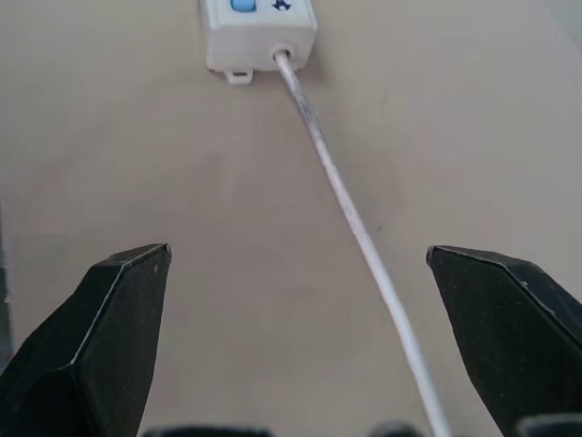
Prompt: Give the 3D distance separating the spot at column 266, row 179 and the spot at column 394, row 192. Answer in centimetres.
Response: 7 cm

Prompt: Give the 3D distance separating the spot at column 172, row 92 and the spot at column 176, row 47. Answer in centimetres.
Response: 3 cm

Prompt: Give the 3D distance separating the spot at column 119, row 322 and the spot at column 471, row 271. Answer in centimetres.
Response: 7 cm

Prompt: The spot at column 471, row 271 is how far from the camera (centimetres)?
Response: 9 cm

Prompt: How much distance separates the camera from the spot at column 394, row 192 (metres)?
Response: 0.24 m

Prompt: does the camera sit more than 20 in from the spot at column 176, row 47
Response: no

